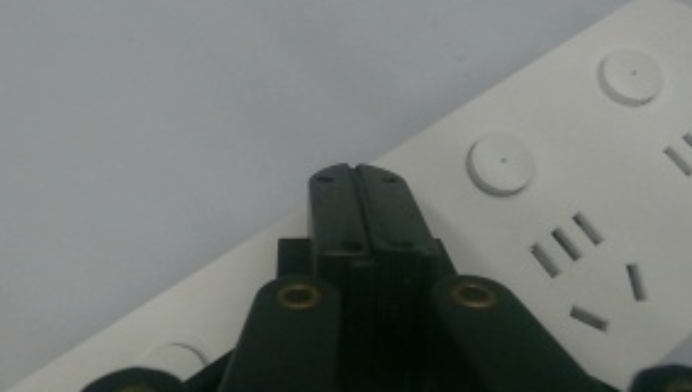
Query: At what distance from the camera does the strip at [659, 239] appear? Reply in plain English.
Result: From the lens, the strip at [659, 239] is about 4.8 in away.
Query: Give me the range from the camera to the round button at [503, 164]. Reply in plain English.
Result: The range from the camera to the round button at [503, 164] is 4.8 in.
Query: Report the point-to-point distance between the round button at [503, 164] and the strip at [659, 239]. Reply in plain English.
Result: From the round button at [503, 164] to the strip at [659, 239] it is 1.4 in.
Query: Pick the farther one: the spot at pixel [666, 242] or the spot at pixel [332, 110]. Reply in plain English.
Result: From the camera's viewpoint, the farther of the spot at pixel [666, 242] and the spot at pixel [332, 110] is the spot at pixel [332, 110].
